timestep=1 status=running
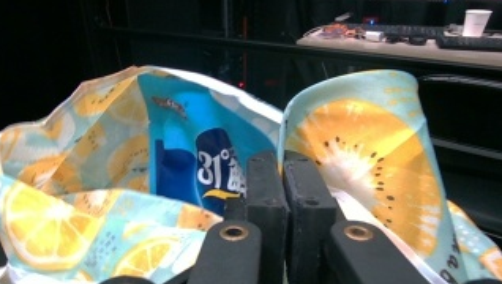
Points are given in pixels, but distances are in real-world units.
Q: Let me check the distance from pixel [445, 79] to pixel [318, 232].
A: Straight line: 0.769 metres.
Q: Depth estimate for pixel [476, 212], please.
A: 0.856 metres.
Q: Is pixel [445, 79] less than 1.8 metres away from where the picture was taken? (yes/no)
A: Yes.
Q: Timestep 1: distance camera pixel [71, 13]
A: Depth: 1.353 metres.
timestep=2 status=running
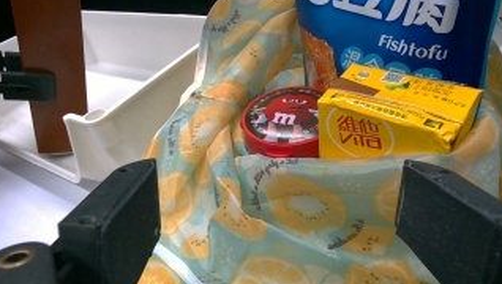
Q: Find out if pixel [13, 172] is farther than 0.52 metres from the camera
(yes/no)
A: No.
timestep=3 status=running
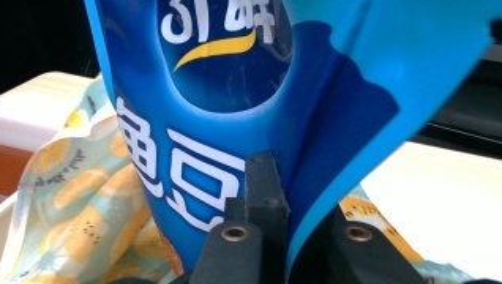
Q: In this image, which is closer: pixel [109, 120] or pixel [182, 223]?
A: The nearer one is pixel [182, 223].
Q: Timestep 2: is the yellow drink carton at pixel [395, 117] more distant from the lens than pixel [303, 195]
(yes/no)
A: No.
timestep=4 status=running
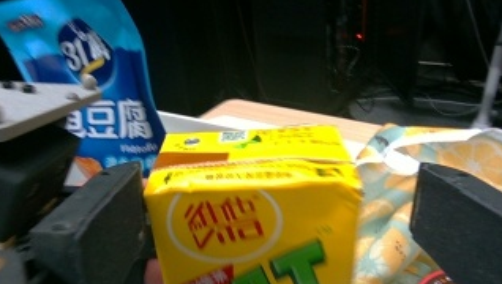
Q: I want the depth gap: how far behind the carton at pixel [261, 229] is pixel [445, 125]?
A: Pixel [445, 125] sits 1.545 metres further back.
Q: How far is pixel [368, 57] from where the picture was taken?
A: 2.049 metres.
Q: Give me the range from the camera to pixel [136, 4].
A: 1.386 metres or so.
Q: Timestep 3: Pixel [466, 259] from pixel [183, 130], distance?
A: Straight line: 0.249 metres.
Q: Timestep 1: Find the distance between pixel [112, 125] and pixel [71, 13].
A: approx 1.371 metres
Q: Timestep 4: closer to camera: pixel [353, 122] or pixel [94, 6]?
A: Pixel [94, 6] is in front.
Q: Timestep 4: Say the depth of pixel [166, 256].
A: 0.100 metres, roughly.
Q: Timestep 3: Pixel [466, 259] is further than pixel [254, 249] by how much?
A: It's 0.193 metres deeper.
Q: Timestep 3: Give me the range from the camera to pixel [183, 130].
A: Close to 0.126 metres.
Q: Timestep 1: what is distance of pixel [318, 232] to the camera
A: 0.079 metres or so.
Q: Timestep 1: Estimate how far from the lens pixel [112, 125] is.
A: Its depth is about 0.229 metres.
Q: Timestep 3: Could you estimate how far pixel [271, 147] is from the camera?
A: That's 0.104 metres.
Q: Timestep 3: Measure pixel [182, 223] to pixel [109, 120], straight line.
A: ~0.098 metres
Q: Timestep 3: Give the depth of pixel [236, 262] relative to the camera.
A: Its depth is about 0.062 metres.
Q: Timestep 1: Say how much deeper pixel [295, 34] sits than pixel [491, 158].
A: I'd say 0.716 metres.
